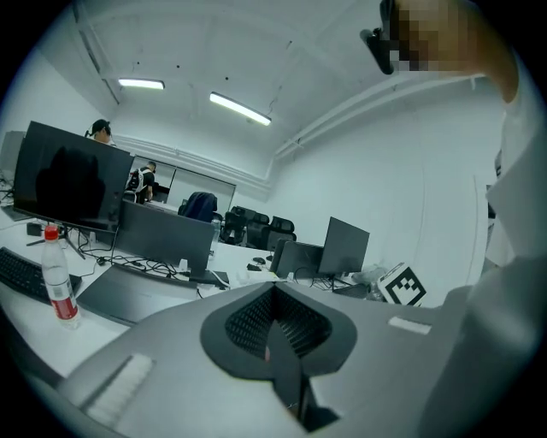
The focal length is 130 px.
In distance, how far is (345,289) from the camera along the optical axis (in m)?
0.72

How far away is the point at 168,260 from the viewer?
491 mm

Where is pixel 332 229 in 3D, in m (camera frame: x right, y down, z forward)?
(0.370, 0.069, 0.748)

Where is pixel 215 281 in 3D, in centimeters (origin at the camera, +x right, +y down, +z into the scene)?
(-25.5, 28.0, 51.5)

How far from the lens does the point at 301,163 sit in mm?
2786

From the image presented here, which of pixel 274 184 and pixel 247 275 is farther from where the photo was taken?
pixel 274 184

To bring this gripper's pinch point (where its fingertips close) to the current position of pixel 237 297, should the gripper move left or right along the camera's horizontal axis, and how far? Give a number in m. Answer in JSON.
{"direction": "left", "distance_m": 0.033}

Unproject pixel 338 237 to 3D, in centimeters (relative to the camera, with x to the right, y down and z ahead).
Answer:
(42.2, 12.3, 77.6)

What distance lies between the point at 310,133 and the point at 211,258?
2.62 metres

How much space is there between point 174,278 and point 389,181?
1904 millimetres

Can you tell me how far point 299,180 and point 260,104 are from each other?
1866mm

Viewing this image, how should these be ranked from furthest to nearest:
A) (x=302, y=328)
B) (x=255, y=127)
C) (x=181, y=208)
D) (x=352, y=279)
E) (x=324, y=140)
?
(x=255, y=127), (x=324, y=140), (x=181, y=208), (x=352, y=279), (x=302, y=328)

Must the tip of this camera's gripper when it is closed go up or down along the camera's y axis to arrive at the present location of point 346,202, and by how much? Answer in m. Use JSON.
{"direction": "up", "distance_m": 0.267}

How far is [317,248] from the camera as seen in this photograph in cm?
84.5

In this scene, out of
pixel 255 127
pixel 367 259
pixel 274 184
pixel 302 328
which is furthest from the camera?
pixel 274 184

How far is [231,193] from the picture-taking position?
3622 mm

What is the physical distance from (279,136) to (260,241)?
110.79 inches

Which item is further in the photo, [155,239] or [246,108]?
[246,108]

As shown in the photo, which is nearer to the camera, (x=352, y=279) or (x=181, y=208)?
(x=352, y=279)

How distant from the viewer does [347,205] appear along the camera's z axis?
1536 mm

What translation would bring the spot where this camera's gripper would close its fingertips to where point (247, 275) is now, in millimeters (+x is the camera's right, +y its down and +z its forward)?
(-139, 239, 515)

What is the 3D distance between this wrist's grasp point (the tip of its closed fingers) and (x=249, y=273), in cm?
61.1

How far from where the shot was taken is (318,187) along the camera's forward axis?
6.924 feet

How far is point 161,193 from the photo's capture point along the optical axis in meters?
2.69

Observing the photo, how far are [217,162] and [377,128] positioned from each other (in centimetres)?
310.8

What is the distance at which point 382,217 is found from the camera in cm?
110.0

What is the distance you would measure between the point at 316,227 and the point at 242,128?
10.059 feet
